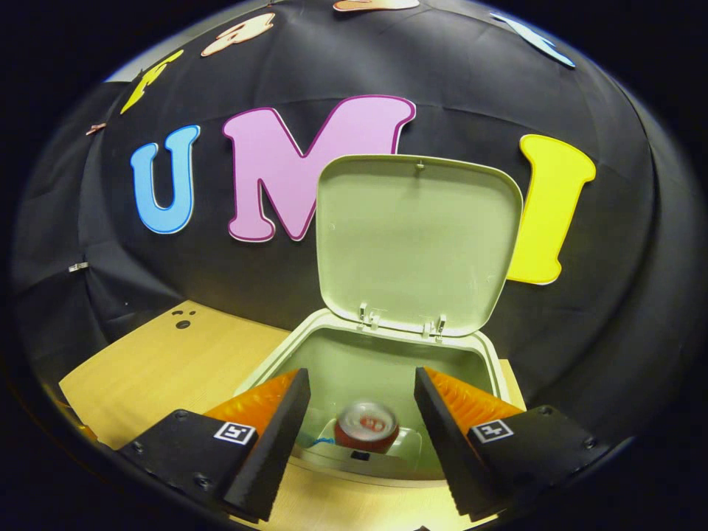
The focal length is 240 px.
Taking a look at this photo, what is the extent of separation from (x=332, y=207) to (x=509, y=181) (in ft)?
0.552

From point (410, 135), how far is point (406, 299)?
0.263 metres

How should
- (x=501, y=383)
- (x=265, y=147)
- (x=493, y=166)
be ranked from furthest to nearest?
(x=265, y=147) > (x=493, y=166) > (x=501, y=383)

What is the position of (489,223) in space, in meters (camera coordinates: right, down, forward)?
(0.120, -0.044, 0.184)

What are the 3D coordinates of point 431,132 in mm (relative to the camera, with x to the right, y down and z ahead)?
(110, -220, 280)

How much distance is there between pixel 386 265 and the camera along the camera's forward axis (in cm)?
22.8

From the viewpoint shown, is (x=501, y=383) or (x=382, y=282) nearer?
(x=501, y=383)

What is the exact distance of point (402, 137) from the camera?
29.5 centimetres

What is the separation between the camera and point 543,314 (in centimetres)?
35.9

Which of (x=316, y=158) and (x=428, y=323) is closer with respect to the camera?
(x=428, y=323)

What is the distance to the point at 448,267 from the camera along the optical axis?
8.29 inches

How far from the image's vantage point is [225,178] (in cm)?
38.8

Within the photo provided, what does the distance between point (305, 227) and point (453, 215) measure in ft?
0.890

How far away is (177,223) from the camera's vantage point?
1.521 ft

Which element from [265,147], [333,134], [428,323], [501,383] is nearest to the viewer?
[501,383]

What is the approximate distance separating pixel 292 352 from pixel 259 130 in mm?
396

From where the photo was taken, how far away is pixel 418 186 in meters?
0.192

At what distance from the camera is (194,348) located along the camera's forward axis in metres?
0.503

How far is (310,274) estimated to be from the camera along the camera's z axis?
45.3cm

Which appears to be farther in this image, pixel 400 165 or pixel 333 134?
pixel 333 134

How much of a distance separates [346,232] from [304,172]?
0.199 metres

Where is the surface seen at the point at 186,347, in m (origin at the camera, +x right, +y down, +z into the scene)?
(-0.471, 0.253, 0.500)

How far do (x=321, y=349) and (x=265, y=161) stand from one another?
13.81 inches
